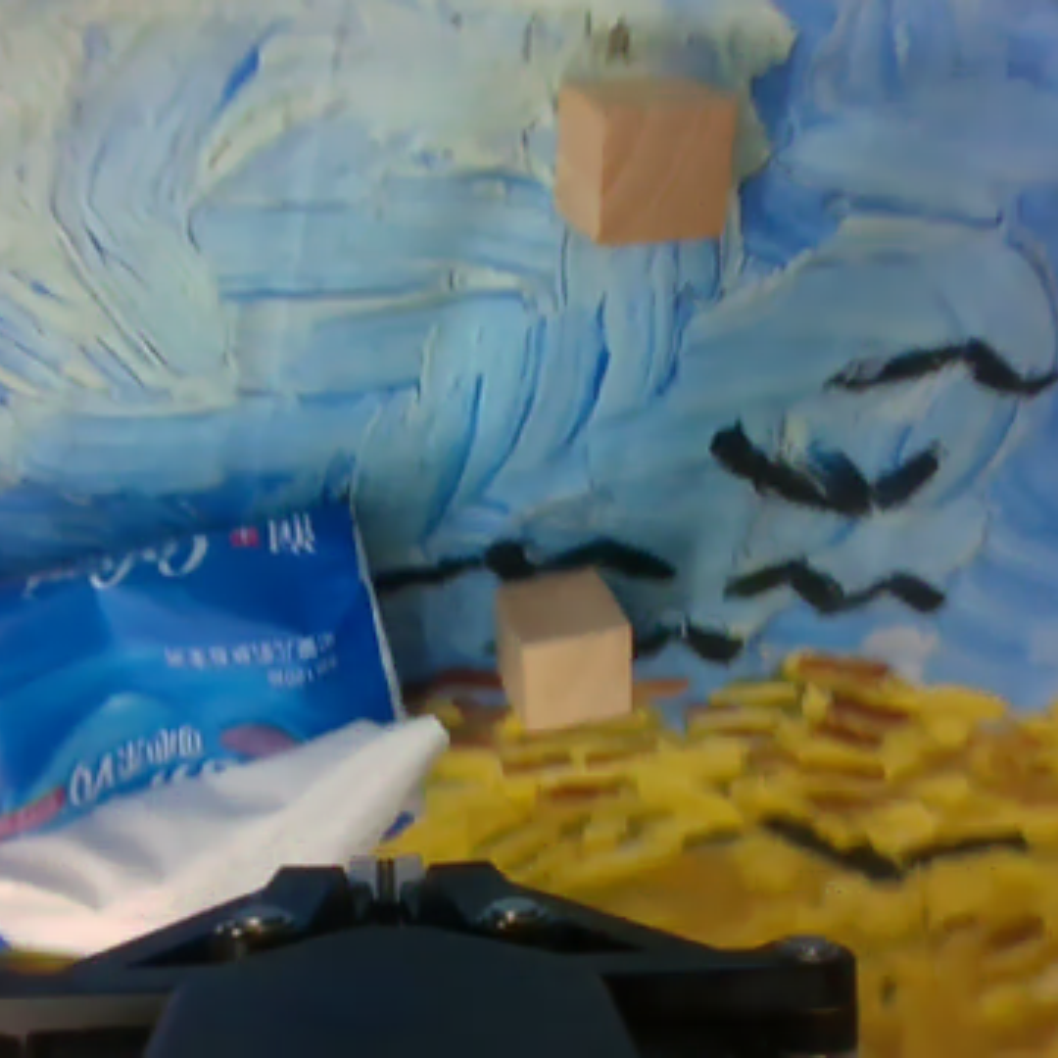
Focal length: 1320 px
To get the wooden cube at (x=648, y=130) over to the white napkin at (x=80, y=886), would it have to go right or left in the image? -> left
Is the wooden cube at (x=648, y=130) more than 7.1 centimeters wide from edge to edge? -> no
